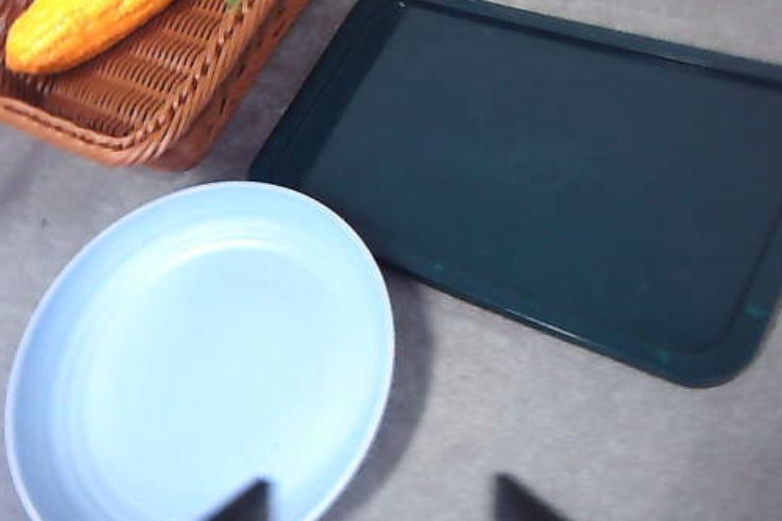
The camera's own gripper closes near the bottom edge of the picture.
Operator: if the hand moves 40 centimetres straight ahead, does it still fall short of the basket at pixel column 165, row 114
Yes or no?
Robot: no
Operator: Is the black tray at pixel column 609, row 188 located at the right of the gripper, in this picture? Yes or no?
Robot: yes
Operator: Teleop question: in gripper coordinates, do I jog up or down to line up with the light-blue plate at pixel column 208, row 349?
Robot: down
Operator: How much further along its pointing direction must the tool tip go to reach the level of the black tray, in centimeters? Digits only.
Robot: 22.9
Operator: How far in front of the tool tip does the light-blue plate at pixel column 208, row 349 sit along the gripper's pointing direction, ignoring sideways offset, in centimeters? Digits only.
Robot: 23.5
